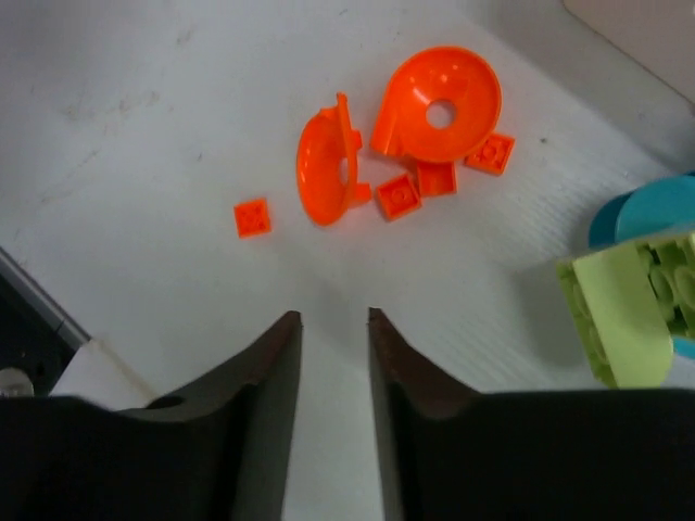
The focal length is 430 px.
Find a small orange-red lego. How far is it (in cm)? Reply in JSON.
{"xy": [252, 217], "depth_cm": 20.7}
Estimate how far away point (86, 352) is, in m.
0.232
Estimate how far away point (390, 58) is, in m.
0.194
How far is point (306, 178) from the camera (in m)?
0.195
